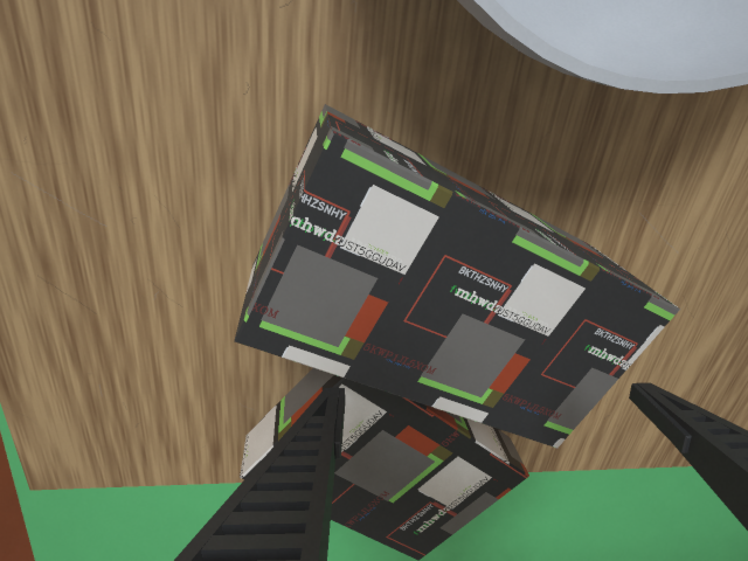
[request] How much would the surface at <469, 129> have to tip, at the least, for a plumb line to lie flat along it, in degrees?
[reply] 90
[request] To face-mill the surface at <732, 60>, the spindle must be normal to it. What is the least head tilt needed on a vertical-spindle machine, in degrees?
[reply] 82
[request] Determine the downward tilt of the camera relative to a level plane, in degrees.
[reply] 62
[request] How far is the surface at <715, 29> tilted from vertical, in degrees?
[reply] 30
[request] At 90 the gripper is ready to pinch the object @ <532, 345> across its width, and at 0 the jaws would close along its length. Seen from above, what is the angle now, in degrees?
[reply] 28
